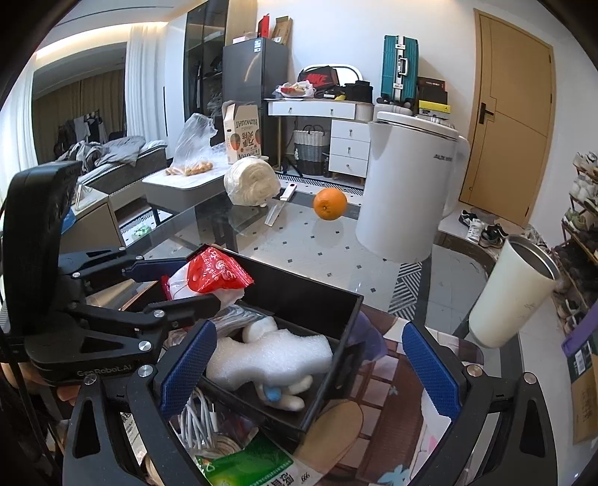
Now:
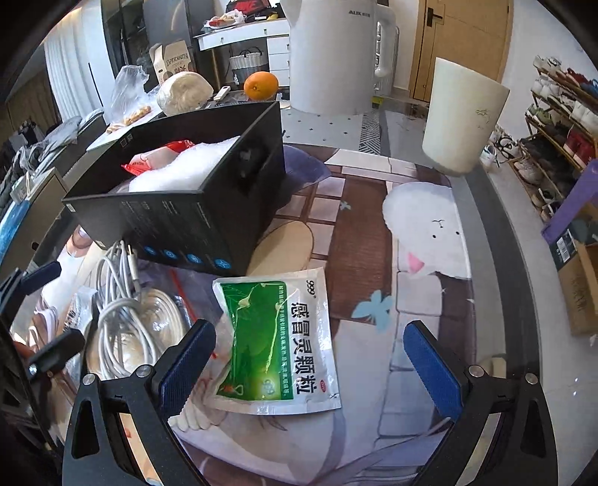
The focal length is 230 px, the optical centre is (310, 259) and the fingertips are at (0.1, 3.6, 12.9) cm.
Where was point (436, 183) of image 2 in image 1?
[472, 361]
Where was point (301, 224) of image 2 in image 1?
[355, 405]
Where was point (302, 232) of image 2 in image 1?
[355, 413]
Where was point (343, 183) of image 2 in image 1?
[396, 364]
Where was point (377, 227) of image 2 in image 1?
[414, 413]
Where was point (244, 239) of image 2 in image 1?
[313, 426]
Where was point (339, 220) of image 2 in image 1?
[386, 405]
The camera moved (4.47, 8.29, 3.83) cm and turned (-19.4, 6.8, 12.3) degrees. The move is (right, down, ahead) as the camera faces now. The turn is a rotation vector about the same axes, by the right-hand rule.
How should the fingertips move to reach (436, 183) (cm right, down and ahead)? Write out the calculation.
Same point in image 1: (472, 361)
Lens distortion: too large to triangulate
Estimated depth ≈ 20.4 cm
Right of the camera ≈ 13.2 cm
Down from the camera ≈ -7.9 cm
From the fingertips = (right, down, depth) - fingertips = (13.2, -7.9, 20.4) - (0.1, 3.6, 12.9) = (13.1, -11.5, 7.5) cm
Would closing now pinch that exact spot? no
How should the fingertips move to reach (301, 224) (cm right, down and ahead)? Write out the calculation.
Same point in image 1: (355, 405)
Lens distortion: too large to triangulate
Estimated depth ≈ 17.1 cm
Right of the camera = (x - centre x) · depth / focal length = (301 - 310) · 17.1 / 230 = -0.7 cm
Down from the camera = (y - centre y) · depth / focal length = (224 - 259) · 17.1 / 230 = -2.6 cm
From the fingertips = (right, down, depth) - fingertips = (-0.7, -2.6, 17.1) - (0.1, 3.6, 12.9) = (-0.8, -6.2, 4.2) cm
Would closing now pinch that exact spot? no
